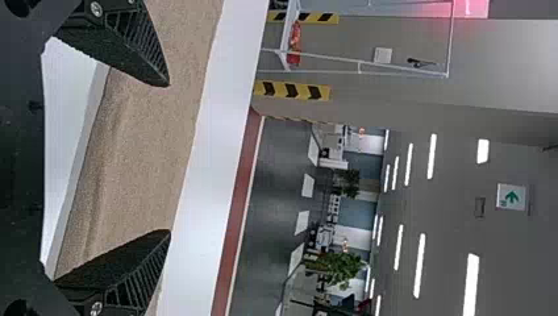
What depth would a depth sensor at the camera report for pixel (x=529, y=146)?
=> I'd say 2.76 m.
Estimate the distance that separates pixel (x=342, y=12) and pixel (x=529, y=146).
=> About 2.25 m.
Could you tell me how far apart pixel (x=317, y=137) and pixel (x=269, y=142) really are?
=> That's roughly 4.09 m.
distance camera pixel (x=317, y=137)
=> The depth is 7.69 m.
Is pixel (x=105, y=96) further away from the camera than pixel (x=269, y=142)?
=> no
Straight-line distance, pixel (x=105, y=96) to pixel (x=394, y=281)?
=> Looks like 8.88 m.
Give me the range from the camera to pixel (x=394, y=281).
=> 7.79 m.
